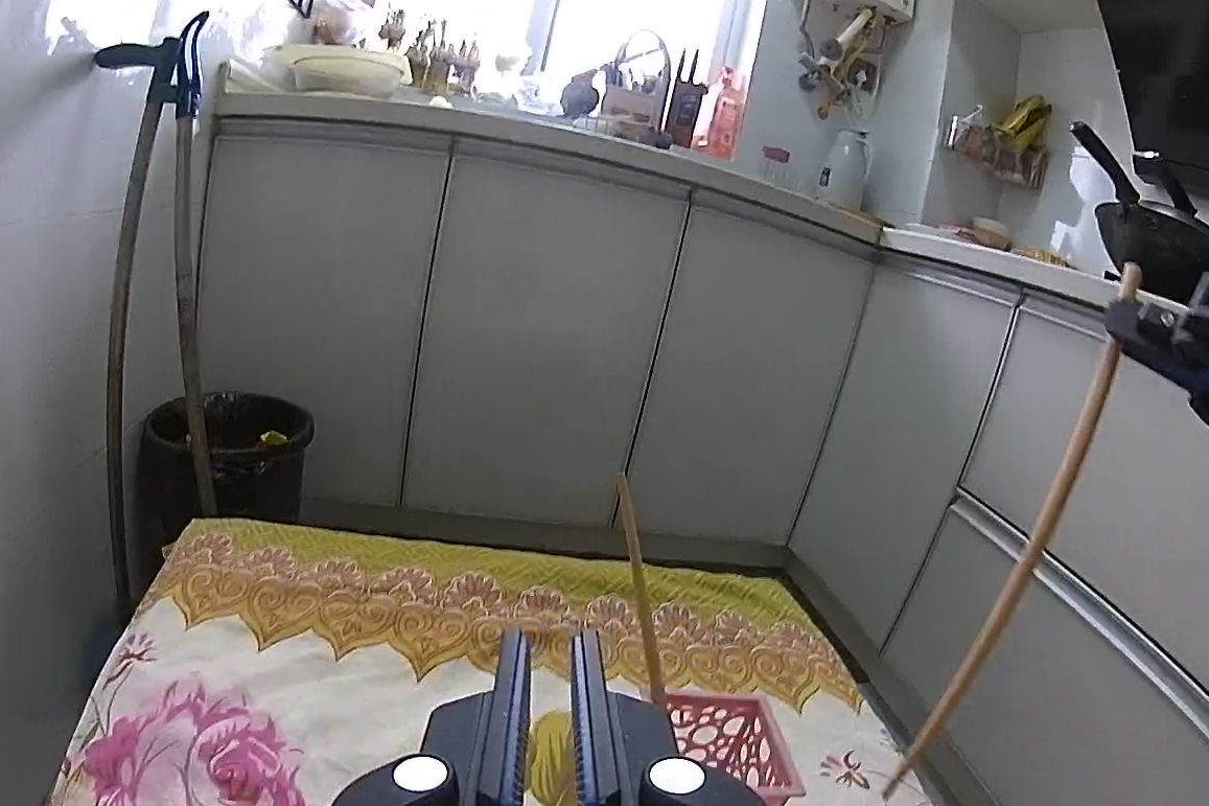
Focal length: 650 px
Suppose the black bin at (229, 465) moved straight down the image without any sideways drift. Would it end up in the right half of the frame?
Answer: no
Suppose a half-photo thumbnail must include the part of the black bin at (229, 465). Which half, left or right, should it show?
Answer: left
